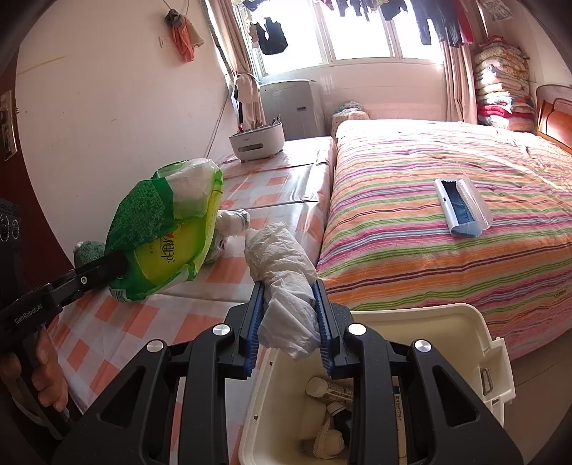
Prompt: I need to know: is point (306,213) nearer the camera than point (398,104) is?
Response: Yes.

Prompt: Please determine how far apart point (465,199) and point (398,104) are.
Response: Around 246.2 centimeters.

Prompt: Is point (176,258) in excess of 7 centimeters from the lens?
Response: Yes.

Prompt: How far does point (248,187) lie from the point of view of this shot?
Response: Around 57.7 centimeters.

Prompt: Can you tell how far point (465,199) is from the camera?
Response: Around 27.7 centimeters.

Prompt: Depth reading at point (444,200)?
Response: Around 28.6 centimeters.

Prompt: What depth would a depth sensor at the camera report for point (218,335)?
Response: Around 7.4 centimeters.

Prompt: Point (218,335) and point (444,200): distance?
Response: Around 36.5 centimeters.

